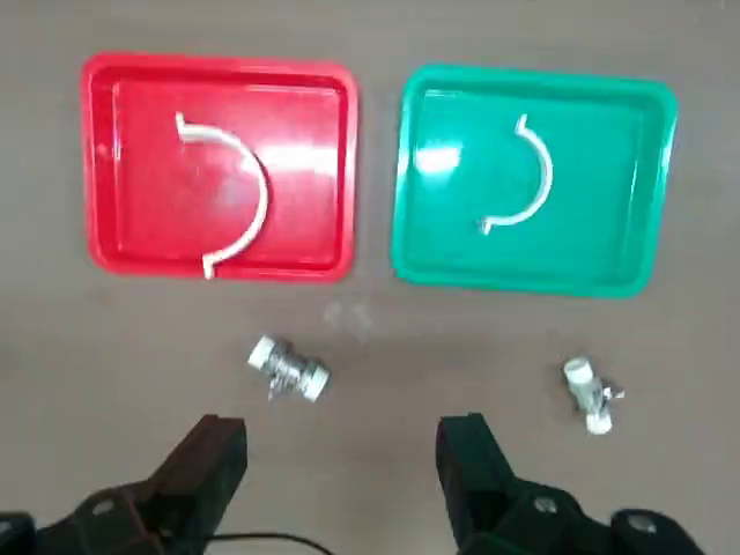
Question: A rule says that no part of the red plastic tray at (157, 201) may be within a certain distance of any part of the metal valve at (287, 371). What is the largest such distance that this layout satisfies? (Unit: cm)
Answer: 7.4

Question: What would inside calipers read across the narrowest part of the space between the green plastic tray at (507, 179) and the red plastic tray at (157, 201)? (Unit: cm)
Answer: 4.9

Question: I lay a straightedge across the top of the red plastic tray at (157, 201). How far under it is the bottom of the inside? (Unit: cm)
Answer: 2.2

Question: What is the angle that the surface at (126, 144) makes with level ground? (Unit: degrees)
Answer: 1

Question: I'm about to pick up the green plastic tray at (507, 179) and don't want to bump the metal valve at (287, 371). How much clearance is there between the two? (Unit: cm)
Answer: 15.8

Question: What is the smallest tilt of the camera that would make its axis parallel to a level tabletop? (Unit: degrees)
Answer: 82

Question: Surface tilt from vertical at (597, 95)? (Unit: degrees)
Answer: 29

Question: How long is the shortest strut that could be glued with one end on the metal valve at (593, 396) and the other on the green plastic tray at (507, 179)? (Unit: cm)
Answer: 8.2

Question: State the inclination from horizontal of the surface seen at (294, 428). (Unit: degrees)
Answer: 0

